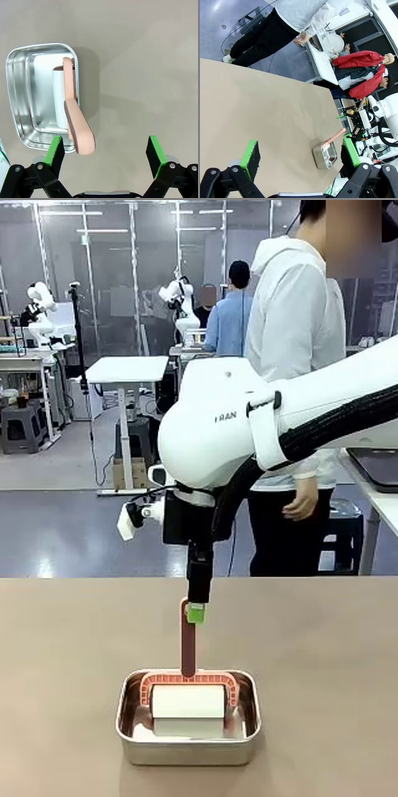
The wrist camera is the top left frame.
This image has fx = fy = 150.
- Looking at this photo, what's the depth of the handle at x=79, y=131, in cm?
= 13.0
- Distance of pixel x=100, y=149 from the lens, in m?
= 0.313
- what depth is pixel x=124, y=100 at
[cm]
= 27.5
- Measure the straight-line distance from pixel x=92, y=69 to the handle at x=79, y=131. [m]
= 0.156
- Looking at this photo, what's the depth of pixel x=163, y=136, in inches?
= 11.5
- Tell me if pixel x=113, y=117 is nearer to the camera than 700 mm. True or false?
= True
